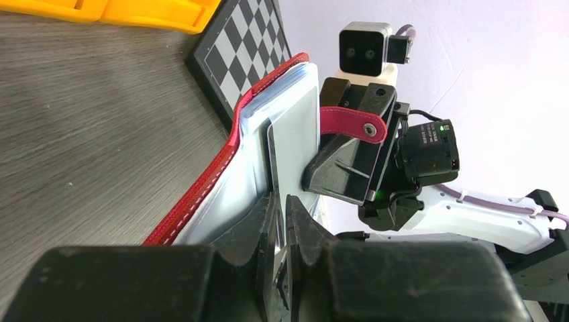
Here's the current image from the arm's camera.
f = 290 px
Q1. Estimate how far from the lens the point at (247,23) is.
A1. Looks like 419 millimeters.

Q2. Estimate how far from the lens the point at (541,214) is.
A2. Looks like 377 millimeters.

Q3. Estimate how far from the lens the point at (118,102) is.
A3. Looks like 226 millimeters.

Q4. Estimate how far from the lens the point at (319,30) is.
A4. Looks like 663 millimeters.

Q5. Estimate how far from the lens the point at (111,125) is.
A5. Looks like 219 millimeters.

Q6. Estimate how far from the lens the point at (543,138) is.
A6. Looks like 668 millimeters.

